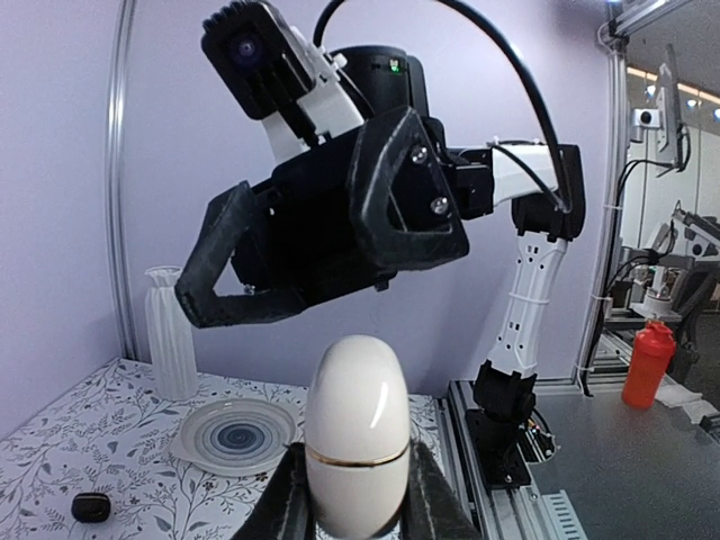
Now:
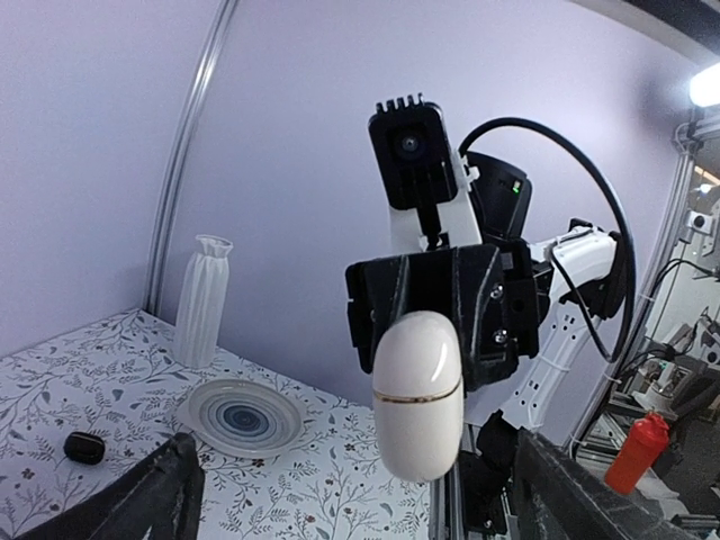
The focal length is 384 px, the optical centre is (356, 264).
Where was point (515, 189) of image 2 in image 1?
moved
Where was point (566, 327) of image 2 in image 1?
[531, 259]
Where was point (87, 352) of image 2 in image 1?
[77, 414]
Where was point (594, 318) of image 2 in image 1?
[558, 242]
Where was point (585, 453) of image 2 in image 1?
[596, 378]
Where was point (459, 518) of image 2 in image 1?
[478, 479]
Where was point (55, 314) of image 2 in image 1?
[37, 386]
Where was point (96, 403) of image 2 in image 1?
[94, 461]
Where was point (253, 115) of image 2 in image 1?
[172, 137]
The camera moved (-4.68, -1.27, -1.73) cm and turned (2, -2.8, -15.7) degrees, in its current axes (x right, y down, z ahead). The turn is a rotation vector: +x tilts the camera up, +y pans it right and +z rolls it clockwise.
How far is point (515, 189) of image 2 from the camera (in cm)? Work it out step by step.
Same point in image 1: it moved, so can't triangulate
Depth by eye: about 25.0 cm
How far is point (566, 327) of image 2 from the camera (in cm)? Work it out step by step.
Same point in image 1: (531, 259)
Lens distortion: too large to triangulate
Depth by eye: about 47.2 cm
